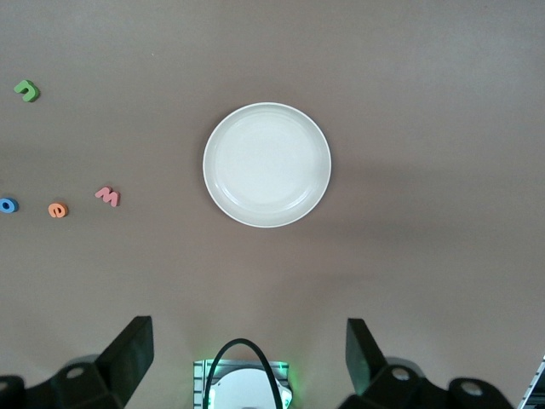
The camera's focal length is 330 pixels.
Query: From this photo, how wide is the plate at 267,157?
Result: 19.8 centimeters
